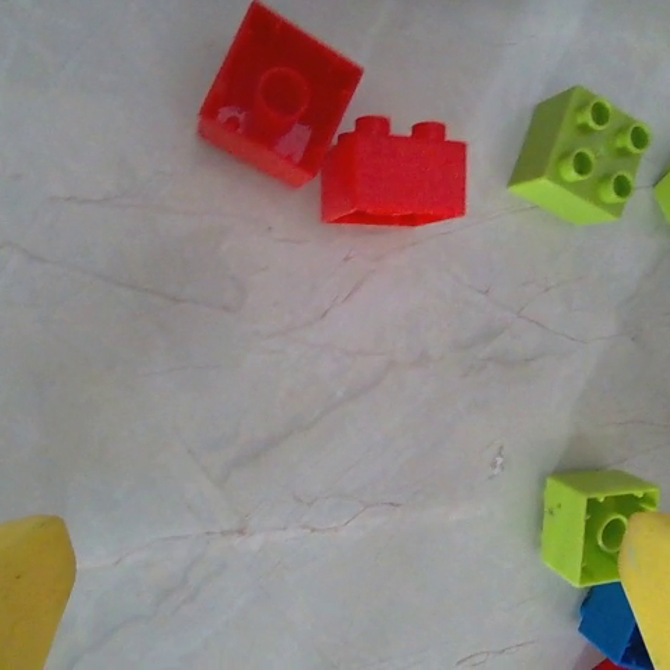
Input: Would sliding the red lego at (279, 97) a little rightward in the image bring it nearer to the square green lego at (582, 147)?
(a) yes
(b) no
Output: a
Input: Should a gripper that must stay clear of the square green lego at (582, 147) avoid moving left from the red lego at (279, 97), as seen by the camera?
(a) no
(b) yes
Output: a
